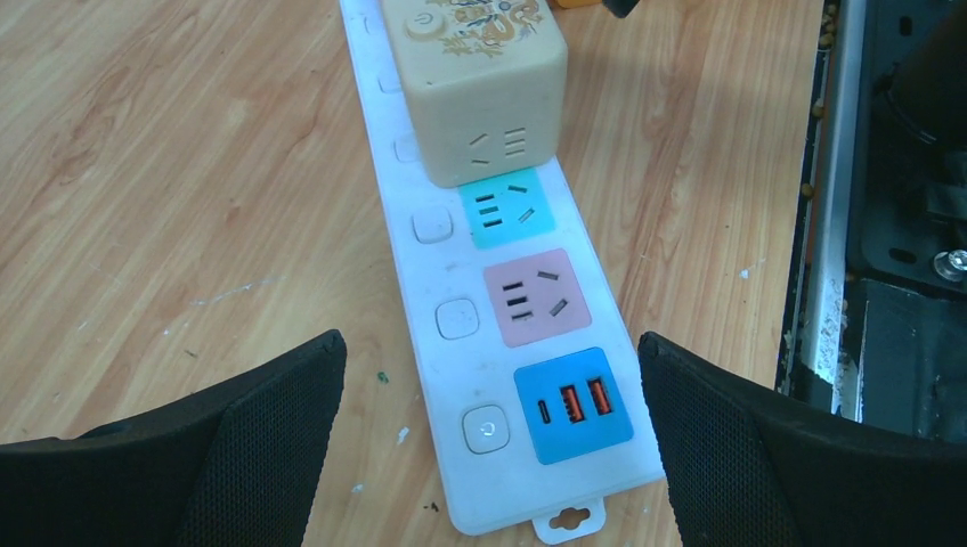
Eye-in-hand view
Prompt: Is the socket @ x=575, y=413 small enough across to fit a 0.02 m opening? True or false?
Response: False.

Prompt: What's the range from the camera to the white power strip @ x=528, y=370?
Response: 0.175 m.

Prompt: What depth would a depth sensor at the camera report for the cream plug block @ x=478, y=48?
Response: 0.160 m.

